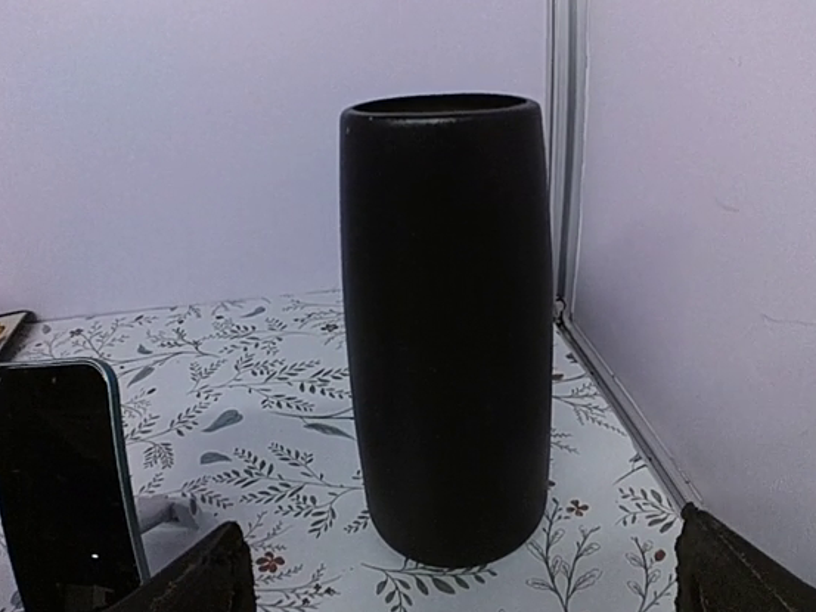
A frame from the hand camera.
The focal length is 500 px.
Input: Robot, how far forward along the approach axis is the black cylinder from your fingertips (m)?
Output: 0.088 meters in the pointing direction.
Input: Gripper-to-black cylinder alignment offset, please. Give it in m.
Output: Translate 0.004 meters left and 0.004 meters up.
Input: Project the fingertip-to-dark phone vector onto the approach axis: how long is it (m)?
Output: Roughly 0.033 meters.
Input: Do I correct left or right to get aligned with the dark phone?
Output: Left!
